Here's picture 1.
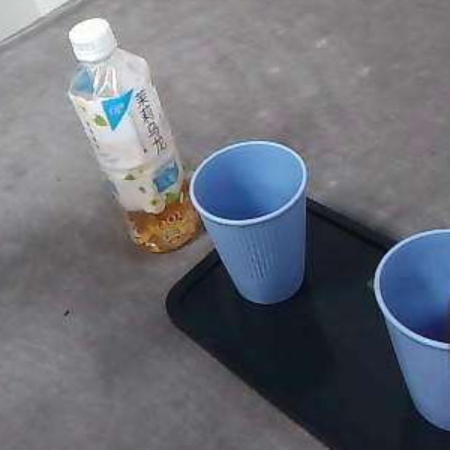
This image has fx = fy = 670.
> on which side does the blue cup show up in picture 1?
right
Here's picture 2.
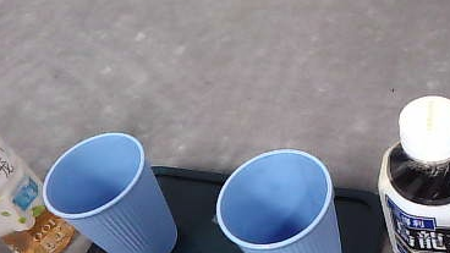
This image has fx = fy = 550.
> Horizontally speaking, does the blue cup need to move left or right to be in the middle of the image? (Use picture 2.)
right
